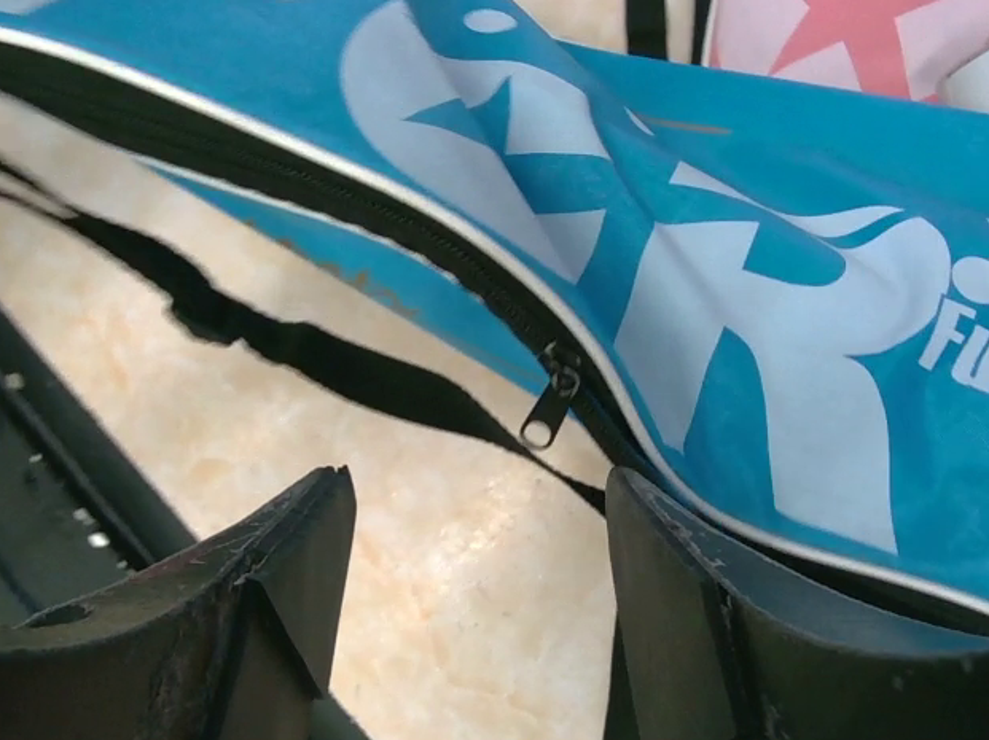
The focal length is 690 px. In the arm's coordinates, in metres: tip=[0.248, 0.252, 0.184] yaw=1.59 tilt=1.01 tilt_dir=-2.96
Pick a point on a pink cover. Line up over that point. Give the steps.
Pink cover: at (878, 46)
Where the gripper would land: (574, 475)
Error right in the image ≈ 0.126 m
Error up in the image ≈ 0.165 m
Image right, in the arm's axes = (cos(yaw), sin(yaw)) = (cos(1.59), sin(1.59)) = (-0.019, 1.000)
Image up, in the arm's axes = (-sin(yaw), cos(yaw)) = (-1.000, -0.019)
Move = error right * image right + error up * image up = 0.126 * (-0.019, 1.000) + 0.165 * (-1.000, -0.019) = (-0.167, 0.123) m
New position = tip + move = (0.248, 0.252) + (-0.167, 0.123) = (0.081, 0.375) m
Distance to move = sqrt((-0.167)^2 + 0.123^2) = 0.207 m
Already lined up (within 0.02 m)? 0.207 >= 0.02, so no
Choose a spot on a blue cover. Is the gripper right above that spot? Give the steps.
Blue cover: at (851, 274)
Where the gripper would land: (574, 475)
Error right in the image ≈ 0.091 m
Error up in the image ≈ 0.055 m
Image right, in the arm's axes = (cos(yaw), sin(yaw)) = (cos(1.59), sin(1.59)) = (-0.019, 1.000)
Image up, in the arm's axes = (-sin(yaw), cos(yaw)) = (-1.000, -0.019)
Move = error right * image right + error up * image up = 0.091 * (-0.019, 1.000) + 0.055 * (-1.000, -0.019) = (-0.057, 0.090) m
New position = tip + move = (0.248, 0.252) + (-0.057, 0.090) = (0.191, 0.342) m
Distance to move = sqrt((-0.057)^2 + 0.090^2) = 0.107 m
Lined up (within 0.02 m)? 0.107 >= 0.02, so no
